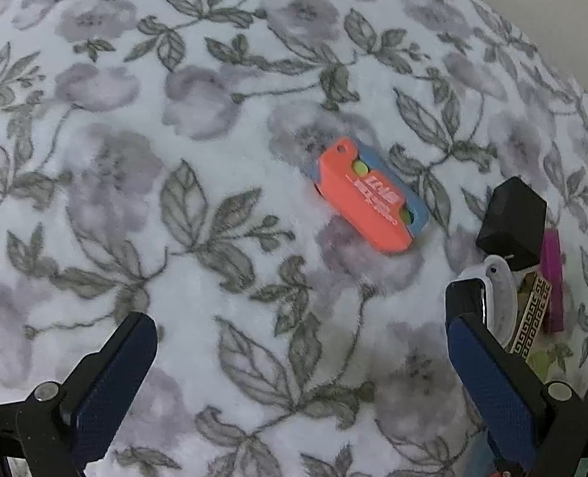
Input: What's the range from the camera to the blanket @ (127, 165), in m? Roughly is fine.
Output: 0.19 m
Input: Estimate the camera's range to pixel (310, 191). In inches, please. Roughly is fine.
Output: 8 in
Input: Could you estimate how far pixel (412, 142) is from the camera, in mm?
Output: 226 mm
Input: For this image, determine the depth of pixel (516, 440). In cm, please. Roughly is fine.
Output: 6 cm
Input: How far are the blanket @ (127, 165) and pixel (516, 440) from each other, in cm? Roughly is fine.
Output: 21 cm
